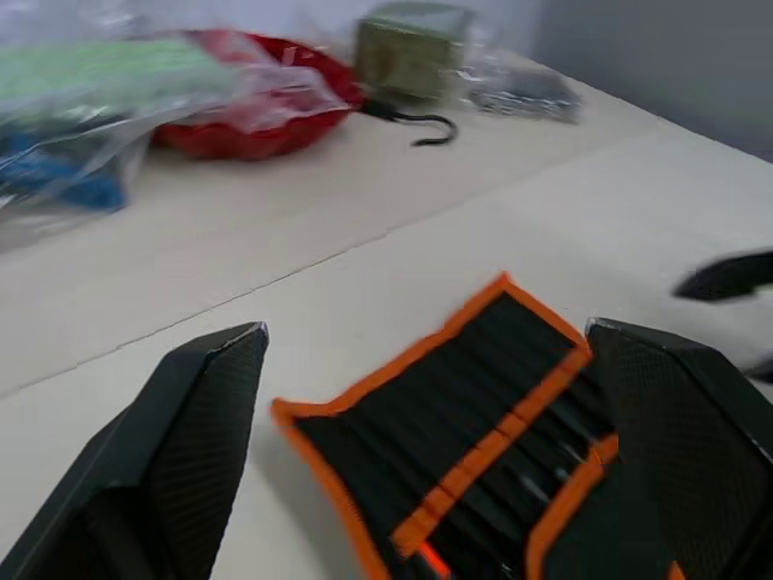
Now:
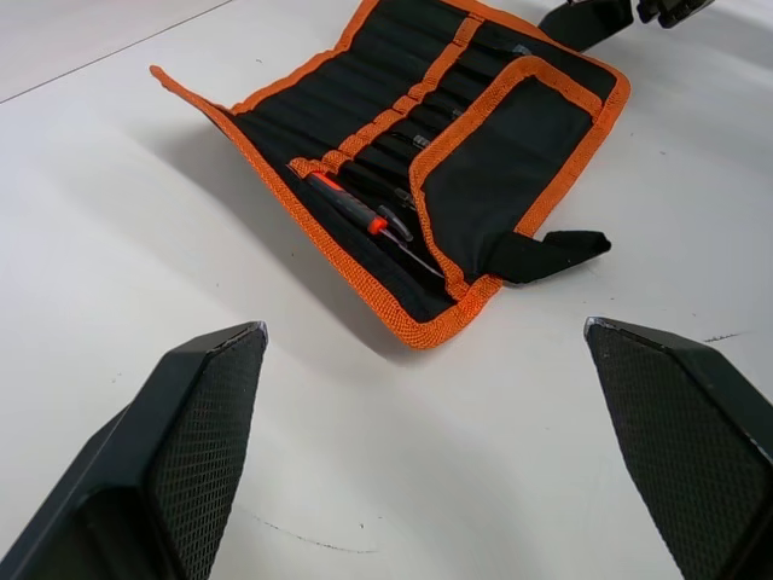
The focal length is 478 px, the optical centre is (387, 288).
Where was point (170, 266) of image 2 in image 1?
out of view
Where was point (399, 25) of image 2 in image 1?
[507, 320]
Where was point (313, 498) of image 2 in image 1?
out of view
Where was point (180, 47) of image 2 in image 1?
[286, 304]
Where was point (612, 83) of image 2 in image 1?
hidden
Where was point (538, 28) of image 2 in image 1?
hidden
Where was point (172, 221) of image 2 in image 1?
[251, 560]
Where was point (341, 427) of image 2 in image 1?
out of view
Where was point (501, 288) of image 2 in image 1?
out of view
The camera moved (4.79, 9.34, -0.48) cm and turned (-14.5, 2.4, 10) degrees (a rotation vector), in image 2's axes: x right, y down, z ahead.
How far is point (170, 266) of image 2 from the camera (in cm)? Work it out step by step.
In image 1: out of view, so can't triangulate
Depth by eye ~ 19.2 cm
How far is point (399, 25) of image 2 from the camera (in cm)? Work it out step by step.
In image 1: (507, 320)
Lens distortion: small
Without the rotation = (507, 320) rotated by (14.5, -2.4, -10) degrees = (481, 179)
Disparity in y = 179 - 25 = 154 px
Pixels from centre = 179 - 288 = -109 px
Depth = (focal length * move down - pixels from centre * move ahead) / disparity = (478 * 9.34 - (-109) * (-0.48)) / 154 = (4464.52 - 52.32) / 154 = 4412.2 / 154 = 28.7 cm
